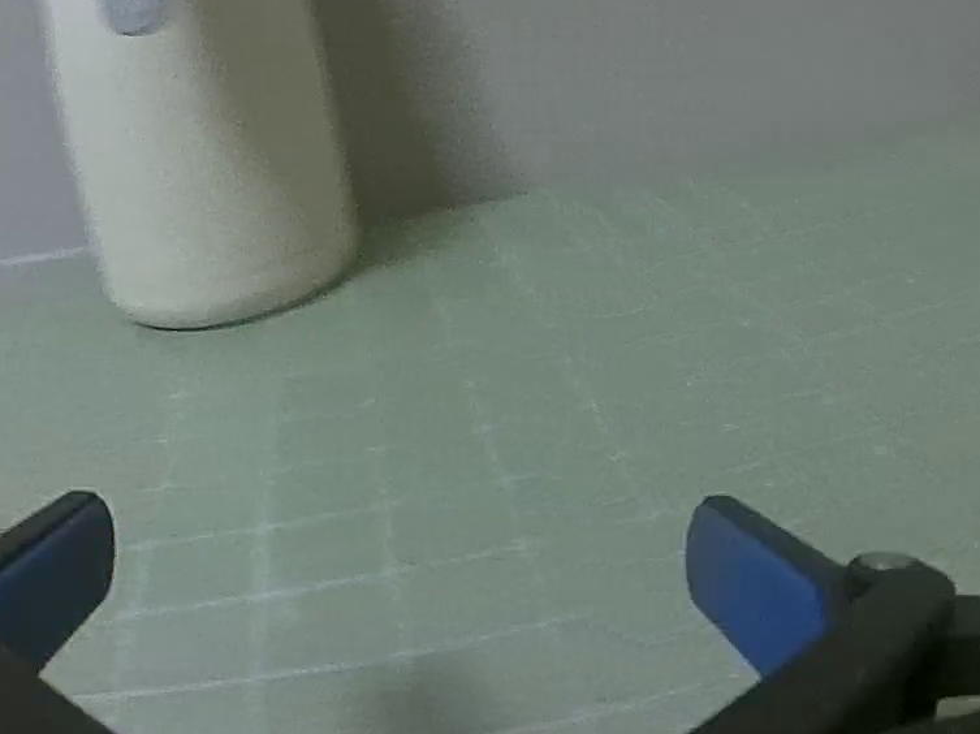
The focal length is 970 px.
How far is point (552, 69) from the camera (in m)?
0.542
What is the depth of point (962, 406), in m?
0.271
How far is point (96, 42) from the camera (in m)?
0.397
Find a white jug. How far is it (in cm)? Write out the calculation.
Position in the image: (257, 182)
Edge pixels: (50, 55), (307, 0)
Apparent size = √((307 - 50)² + (55 - 0)²) = 263 px
Physical size ≈ 12.1 cm
Depth = focal length × physical size / apparent size = 970 × 12.1 / 263 = 44.6 cm
